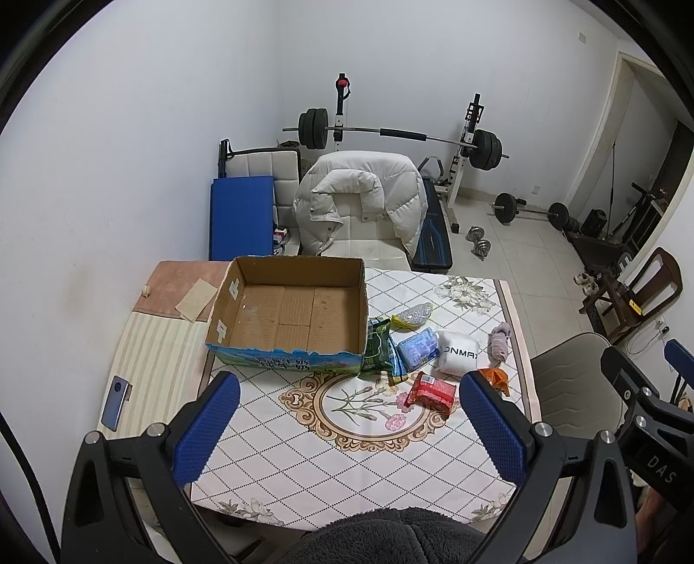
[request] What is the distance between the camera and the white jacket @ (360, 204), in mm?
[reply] about 1117 millimetres
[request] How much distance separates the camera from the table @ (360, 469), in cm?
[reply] about 45.3 centimetres
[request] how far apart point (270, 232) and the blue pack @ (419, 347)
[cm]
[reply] about 83.8 centimetres
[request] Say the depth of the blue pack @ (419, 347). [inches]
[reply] about 23.0 inches
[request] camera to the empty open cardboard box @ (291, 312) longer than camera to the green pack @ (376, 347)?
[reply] yes
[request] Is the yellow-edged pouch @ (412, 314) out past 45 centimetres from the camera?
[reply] yes
